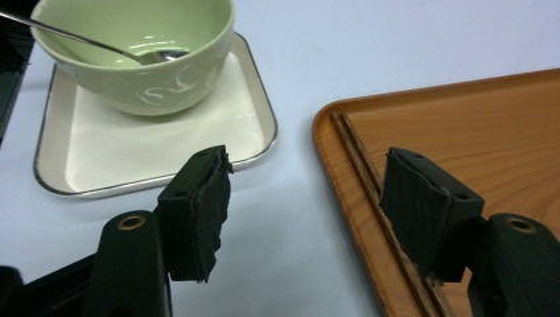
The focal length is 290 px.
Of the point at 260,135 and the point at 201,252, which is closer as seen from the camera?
the point at 201,252

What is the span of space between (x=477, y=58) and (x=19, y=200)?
0.397 m

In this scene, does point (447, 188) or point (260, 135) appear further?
point (260, 135)

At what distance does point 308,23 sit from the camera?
302 mm

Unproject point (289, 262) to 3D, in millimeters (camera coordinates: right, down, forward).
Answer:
(6, 59, 162)

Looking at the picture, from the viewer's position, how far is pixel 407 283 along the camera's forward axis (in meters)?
0.155

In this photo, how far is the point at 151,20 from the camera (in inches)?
9.03

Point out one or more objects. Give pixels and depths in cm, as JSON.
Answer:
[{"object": "bowl", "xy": [141, 68], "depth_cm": 14.9}]

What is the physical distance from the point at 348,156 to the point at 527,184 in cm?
12.8

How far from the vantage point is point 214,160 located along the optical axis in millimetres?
92

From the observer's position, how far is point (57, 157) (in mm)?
182

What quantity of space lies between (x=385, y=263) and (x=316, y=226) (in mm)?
44

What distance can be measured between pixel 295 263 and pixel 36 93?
23.6cm

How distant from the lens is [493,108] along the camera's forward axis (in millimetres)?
242

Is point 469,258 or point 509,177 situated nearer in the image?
point 469,258

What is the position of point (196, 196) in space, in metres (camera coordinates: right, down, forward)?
(-0.021, 0.010, 0.074)

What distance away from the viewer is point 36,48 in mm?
251

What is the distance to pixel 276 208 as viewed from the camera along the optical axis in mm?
181
